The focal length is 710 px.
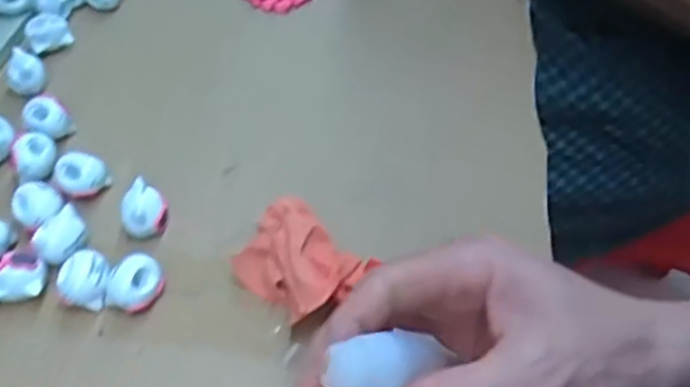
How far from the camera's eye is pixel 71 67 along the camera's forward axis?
55.2 centimetres

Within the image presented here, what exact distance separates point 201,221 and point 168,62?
0.14 m

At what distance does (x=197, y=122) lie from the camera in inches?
22.82

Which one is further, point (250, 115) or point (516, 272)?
point (250, 115)

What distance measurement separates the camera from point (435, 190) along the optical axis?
23.13 inches

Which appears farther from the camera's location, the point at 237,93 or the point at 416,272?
the point at 237,93

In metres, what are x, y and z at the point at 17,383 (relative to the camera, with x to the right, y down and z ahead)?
(-0.138, 0.080, 0.300)

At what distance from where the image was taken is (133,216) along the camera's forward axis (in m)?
0.34

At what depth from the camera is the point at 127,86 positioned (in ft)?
1.85

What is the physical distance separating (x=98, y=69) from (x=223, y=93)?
98mm

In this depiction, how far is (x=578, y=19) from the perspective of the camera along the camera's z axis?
587 mm

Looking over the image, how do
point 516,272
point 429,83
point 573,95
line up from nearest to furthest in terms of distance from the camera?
point 516,272 → point 429,83 → point 573,95

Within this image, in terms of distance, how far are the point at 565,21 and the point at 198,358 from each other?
1.421ft

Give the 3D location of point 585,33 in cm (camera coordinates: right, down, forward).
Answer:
(19.9, -13.3, 58.8)

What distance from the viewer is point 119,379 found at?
304 mm

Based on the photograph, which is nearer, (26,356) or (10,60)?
(26,356)

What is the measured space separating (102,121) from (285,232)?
313 mm

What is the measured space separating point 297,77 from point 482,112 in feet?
0.47

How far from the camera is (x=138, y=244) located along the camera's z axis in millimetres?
354

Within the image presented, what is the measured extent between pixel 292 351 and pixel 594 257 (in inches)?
20.55

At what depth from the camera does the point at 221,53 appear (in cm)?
54.7

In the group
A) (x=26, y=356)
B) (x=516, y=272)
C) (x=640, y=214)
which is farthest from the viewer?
(x=640, y=214)

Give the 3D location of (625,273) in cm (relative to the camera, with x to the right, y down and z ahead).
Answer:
(29.9, 8.5, 75.6)
